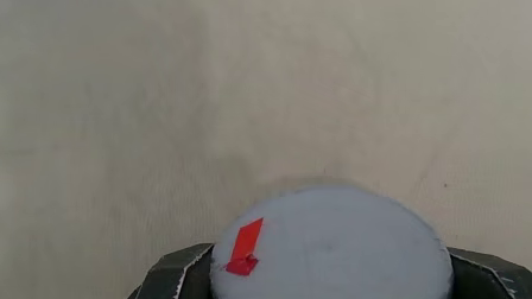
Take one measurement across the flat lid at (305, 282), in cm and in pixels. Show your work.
Real span ≈ 4.4 cm
Opposite edges: (210, 282), (451, 282)
Span in the image = 451 - 210 = 241 px
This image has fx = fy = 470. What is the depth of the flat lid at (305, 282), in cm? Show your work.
Depth = focal length · real span / span in the image = 470 · 4.4 / 241 = 8.6 cm
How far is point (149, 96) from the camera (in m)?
0.140
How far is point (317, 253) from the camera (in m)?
0.089
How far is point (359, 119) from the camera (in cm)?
14.2
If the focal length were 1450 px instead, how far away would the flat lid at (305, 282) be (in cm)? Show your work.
Depth = focal length · real span / span in the image = 1450 · 4.4 / 241 = 26.5 cm
